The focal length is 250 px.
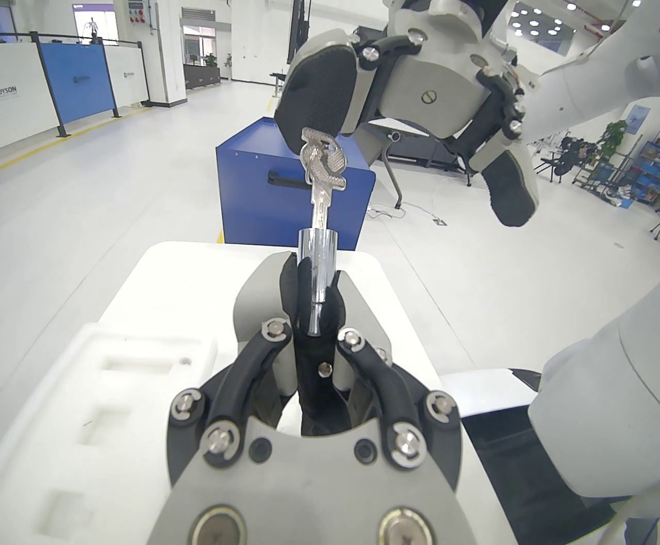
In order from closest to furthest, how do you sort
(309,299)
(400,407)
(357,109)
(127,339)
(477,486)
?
1. (400,407)
2. (309,299)
3. (357,109)
4. (477,486)
5. (127,339)

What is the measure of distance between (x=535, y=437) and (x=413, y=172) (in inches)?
157.84

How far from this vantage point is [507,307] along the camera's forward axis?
165.2 centimetres

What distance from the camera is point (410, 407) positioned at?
0.07 meters

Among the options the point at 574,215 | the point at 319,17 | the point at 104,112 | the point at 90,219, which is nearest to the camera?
the point at 90,219

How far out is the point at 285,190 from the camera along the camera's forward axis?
645 mm

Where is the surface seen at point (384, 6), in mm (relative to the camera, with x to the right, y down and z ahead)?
(1340, -5224, 4386)

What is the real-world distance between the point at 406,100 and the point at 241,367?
17.3cm

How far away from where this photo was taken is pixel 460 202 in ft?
10.32

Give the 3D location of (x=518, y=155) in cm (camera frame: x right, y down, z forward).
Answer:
(10.8, -6.5, 12.4)

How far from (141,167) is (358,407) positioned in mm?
3195

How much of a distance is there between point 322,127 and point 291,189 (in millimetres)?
529

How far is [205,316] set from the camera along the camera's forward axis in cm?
46.5

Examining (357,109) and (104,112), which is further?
(104,112)

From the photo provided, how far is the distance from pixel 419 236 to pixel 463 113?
2.28 m

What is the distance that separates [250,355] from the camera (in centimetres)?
8.0

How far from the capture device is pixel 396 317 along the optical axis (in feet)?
1.76

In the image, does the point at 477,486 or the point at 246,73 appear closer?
the point at 477,486

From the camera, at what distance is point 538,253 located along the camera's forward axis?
93.01 inches

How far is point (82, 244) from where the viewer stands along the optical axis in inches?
56.94

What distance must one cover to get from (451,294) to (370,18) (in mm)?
5893

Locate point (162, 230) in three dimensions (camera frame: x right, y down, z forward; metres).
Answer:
(-1.062, -0.317, 1.674)
